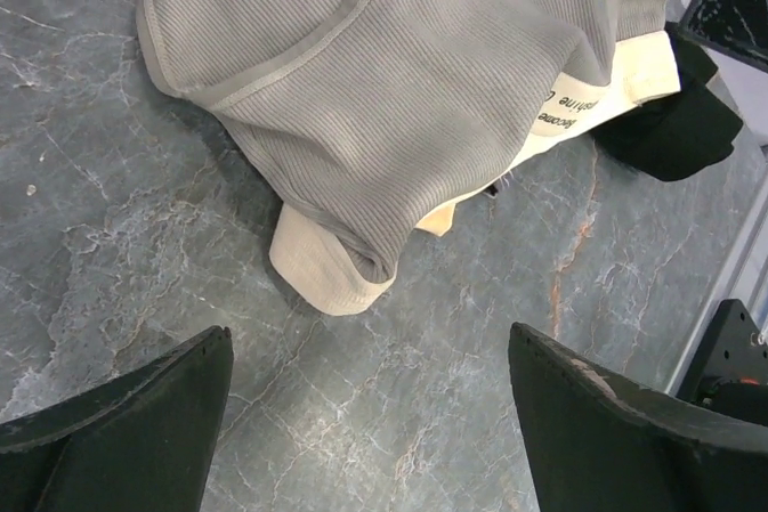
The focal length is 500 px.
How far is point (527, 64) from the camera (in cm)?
18.4
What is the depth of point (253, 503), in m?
0.187
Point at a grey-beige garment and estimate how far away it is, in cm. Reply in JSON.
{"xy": [376, 97], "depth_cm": 18.1}
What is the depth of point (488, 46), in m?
0.185
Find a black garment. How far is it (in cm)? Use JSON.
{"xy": [671, 137], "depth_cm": 28.5}
